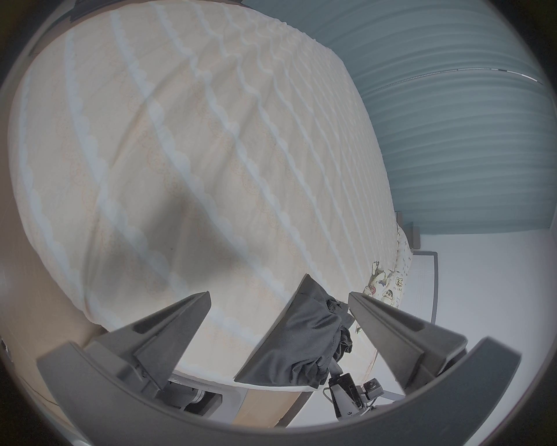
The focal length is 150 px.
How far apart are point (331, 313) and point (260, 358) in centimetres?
14.8

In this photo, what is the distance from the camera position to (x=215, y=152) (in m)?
0.14

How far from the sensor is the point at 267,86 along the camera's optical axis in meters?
0.19

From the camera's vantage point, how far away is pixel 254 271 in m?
0.17

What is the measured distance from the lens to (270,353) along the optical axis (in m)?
0.17

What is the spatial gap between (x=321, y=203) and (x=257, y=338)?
0.25 metres

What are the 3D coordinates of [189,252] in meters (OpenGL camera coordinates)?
(-0.081, -0.027, -0.125)

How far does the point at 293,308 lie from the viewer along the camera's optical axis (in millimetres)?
211

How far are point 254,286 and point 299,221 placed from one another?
0.12 meters

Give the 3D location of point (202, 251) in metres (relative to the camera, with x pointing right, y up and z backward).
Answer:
(-0.072, -0.027, -0.134)

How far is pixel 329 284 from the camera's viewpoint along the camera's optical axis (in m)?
0.30

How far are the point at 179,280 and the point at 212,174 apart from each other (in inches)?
4.19

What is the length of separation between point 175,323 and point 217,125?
17.8 centimetres

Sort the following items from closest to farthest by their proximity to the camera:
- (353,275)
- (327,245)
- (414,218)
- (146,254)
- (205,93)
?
(146,254)
(205,93)
(327,245)
(353,275)
(414,218)

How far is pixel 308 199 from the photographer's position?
0.25m

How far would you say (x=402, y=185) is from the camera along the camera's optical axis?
124.9 cm

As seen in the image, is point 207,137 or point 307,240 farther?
point 307,240

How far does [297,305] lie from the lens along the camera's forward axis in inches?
8.47

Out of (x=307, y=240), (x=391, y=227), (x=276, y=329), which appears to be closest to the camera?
(x=276, y=329)

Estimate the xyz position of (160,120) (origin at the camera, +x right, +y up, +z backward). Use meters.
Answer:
(-0.109, 0.095, -0.101)

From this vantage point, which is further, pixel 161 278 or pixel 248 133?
pixel 248 133

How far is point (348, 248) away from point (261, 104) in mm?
364

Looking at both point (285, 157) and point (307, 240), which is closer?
point (285, 157)
